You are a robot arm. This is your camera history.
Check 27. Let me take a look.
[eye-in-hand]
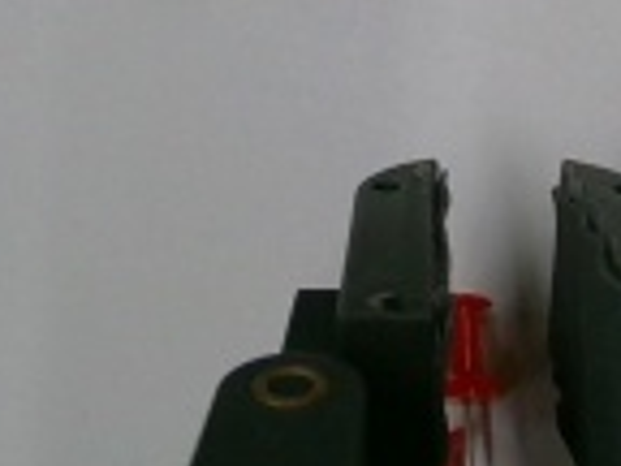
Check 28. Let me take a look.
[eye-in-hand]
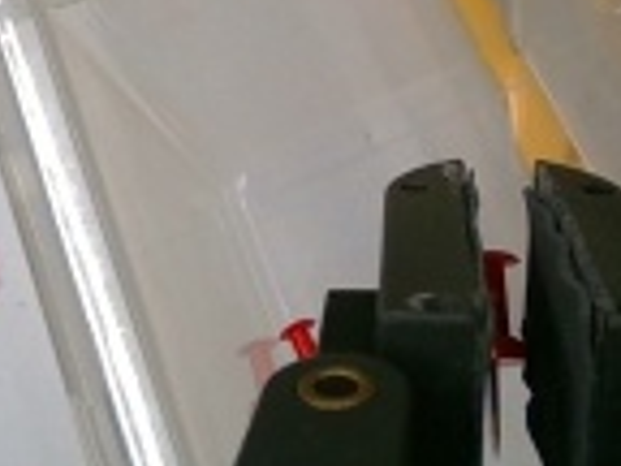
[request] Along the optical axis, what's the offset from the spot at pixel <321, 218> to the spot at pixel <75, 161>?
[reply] roughly -19.9 cm
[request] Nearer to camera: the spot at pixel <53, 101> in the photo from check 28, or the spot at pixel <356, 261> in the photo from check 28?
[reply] the spot at pixel <53, 101> in the photo from check 28
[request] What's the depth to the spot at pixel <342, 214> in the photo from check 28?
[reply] roughly 30.9 cm
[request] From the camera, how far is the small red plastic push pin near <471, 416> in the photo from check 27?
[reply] roughly 11.8 cm
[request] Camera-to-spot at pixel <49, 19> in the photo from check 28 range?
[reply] roughly 11.6 cm
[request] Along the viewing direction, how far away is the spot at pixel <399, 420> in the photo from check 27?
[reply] roughly 7.4 cm
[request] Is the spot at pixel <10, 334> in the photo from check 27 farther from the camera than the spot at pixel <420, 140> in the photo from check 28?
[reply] no
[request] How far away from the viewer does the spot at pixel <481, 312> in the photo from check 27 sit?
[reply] roughly 11.9 cm
